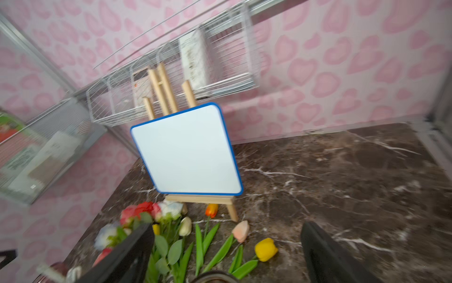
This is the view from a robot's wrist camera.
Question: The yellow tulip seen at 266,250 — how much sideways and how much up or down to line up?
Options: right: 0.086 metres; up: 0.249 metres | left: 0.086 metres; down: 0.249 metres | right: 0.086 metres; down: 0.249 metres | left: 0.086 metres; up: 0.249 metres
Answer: right: 0.086 metres; down: 0.249 metres

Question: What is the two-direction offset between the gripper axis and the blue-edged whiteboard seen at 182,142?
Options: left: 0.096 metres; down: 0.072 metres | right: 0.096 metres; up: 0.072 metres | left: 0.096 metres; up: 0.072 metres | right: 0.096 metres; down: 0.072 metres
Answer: left: 0.096 metres; down: 0.072 metres

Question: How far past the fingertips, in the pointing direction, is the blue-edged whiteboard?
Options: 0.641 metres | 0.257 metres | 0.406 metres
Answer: 0.257 metres

